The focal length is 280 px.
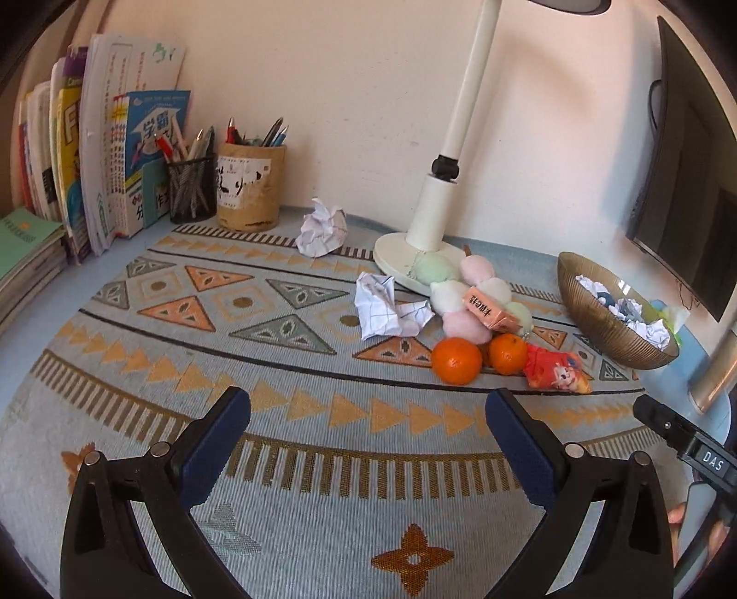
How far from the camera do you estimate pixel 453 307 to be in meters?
0.253

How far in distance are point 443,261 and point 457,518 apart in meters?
0.234

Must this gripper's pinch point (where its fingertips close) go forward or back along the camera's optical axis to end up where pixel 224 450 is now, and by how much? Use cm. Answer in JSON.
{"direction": "back", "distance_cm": 5.4}

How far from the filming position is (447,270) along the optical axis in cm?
28.0

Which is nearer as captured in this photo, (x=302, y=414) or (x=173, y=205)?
(x=302, y=414)

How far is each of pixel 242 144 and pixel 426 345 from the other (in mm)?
341

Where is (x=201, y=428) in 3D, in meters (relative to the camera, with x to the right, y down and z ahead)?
(-0.051, 0.037, 0.072)

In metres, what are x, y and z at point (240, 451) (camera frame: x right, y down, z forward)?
(-0.071, 0.082, 0.136)

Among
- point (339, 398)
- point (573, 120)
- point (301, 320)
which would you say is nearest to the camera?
point (339, 398)

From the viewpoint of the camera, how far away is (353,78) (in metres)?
0.303

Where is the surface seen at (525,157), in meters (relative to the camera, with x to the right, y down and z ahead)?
(0.256, -0.240, 0.355)

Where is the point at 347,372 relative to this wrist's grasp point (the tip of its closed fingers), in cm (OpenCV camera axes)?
(-1.3, 1.3, 7.2)

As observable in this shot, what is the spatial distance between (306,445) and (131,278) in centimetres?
25.6

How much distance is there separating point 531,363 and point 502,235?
0.288 meters

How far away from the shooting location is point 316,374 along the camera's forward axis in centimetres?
19.5

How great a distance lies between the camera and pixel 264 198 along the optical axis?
1.102 feet

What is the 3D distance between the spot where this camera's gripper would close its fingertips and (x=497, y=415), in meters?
0.063

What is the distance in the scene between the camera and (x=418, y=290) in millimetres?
302

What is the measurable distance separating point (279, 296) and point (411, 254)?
178 mm

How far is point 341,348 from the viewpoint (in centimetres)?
22.2

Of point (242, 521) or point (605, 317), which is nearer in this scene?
point (242, 521)

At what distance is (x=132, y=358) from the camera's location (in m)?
0.158

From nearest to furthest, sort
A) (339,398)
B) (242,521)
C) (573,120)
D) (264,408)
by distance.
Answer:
(242,521) → (264,408) → (339,398) → (573,120)

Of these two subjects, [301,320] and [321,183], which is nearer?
[301,320]

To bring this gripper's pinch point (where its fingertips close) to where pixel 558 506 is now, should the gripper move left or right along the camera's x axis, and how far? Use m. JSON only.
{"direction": "right", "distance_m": 0.045}

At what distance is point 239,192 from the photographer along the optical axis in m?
0.314

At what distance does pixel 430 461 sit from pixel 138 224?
1.487 ft
